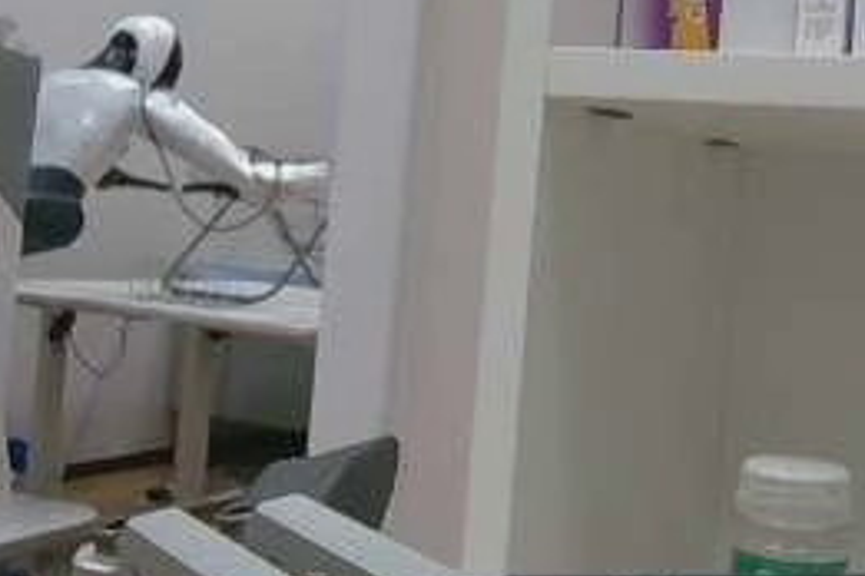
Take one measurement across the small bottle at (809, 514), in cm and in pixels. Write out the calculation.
Physical size ~ 3.9 cm
Endpoints: (737, 514), (850, 514)
Size in pixels = 850 - 737 = 113 px
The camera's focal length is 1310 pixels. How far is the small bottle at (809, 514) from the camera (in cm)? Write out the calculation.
Distance = focal length * physical size / size in pixels = 1310 * 3.9 / 113 = 45.2 cm
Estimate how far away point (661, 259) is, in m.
0.581
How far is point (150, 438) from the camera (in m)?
4.466
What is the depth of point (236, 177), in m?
2.875
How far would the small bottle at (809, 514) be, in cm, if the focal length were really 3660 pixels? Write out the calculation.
Distance = focal length * physical size / size in pixels = 3660 * 3.9 / 113 = 126.3 cm
